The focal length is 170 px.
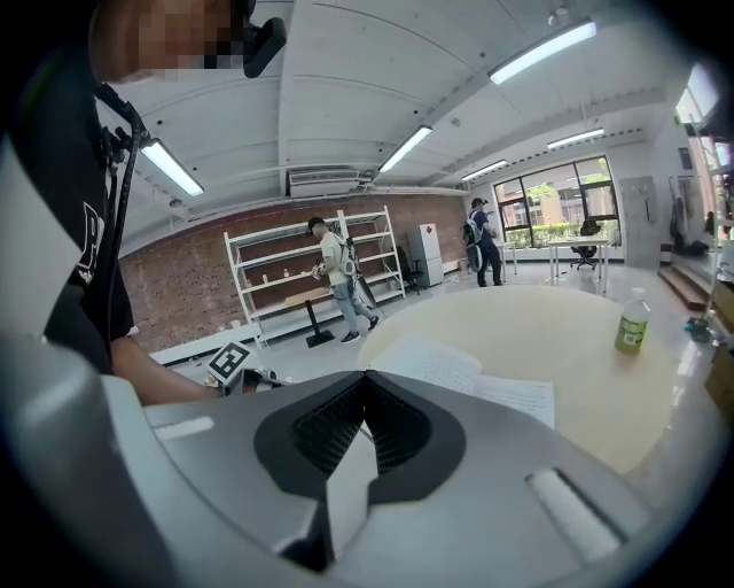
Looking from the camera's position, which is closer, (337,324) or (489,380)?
(489,380)

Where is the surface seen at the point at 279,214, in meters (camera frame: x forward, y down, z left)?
(3.105, -1.485, 1.792)

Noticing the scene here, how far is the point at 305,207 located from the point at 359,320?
2.545 metres

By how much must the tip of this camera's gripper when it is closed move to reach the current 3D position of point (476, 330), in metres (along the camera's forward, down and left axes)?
(0.406, 0.086, -0.365)

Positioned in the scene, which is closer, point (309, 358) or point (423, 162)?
point (309, 358)

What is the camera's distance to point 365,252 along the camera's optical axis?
3.831 metres

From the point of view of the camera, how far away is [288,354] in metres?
2.266

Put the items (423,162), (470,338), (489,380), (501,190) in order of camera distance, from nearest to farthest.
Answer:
(489,380), (470,338), (423,162), (501,190)

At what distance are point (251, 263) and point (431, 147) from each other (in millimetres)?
3888

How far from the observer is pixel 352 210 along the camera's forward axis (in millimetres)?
3687

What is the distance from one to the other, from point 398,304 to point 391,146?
2925 millimetres

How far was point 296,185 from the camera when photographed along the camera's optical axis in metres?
2.615

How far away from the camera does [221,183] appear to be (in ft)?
6.815

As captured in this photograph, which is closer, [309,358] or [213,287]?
[309,358]

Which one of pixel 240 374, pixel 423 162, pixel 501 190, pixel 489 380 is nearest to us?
pixel 240 374

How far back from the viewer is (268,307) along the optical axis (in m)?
2.995

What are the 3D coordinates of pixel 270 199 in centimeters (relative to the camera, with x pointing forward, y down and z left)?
(293.1, -175.1, 193.9)

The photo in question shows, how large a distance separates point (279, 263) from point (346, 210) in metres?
1.835

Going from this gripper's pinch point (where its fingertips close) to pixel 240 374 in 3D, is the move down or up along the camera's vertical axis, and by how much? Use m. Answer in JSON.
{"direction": "down", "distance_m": 0.067}

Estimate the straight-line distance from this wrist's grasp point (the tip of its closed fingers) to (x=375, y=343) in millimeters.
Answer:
518

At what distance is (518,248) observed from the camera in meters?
4.197

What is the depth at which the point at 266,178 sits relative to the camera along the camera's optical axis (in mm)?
2497

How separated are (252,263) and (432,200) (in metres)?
4.822

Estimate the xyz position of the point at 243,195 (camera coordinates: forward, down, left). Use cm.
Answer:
(271.9, -180.3, 243.7)

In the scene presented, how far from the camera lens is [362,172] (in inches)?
124.58

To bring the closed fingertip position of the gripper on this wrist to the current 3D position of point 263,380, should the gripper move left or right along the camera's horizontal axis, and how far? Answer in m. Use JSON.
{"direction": "left", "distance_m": 0.137}

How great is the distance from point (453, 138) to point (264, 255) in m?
4.165
